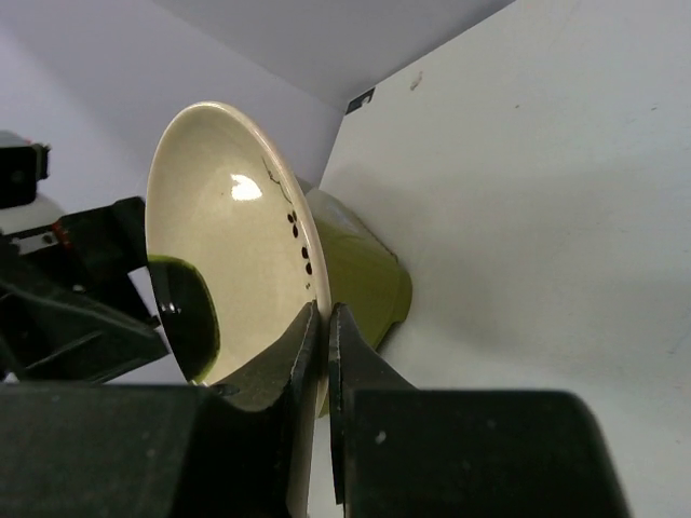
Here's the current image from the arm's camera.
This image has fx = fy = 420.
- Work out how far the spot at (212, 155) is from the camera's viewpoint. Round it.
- Maybe 20 cm.
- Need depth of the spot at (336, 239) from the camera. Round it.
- Estimated at 45 cm.
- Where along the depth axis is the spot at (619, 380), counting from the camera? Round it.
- That's 28 cm.
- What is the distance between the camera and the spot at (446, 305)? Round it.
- I'd say 45 cm.
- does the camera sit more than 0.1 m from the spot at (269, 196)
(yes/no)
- yes
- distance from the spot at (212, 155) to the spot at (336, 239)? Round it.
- My estimate is 26 cm.
